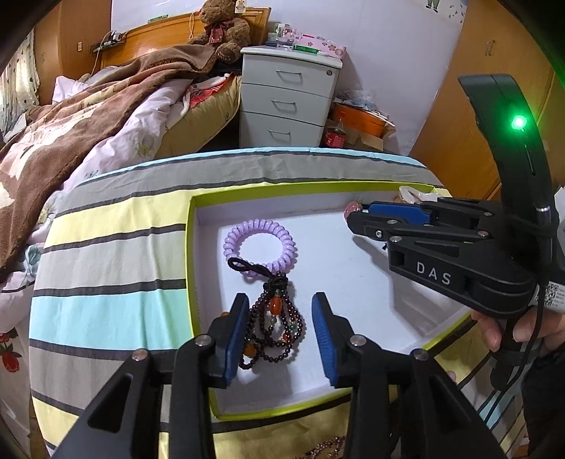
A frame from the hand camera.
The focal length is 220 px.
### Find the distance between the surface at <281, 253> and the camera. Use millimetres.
167 mm

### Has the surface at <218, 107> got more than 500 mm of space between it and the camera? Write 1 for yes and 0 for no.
1

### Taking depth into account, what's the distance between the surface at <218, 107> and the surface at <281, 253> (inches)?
30.7 in

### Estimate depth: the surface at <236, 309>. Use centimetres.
10.0 cm

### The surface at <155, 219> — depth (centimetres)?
17.2 cm

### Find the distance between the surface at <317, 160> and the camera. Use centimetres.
25.4 cm

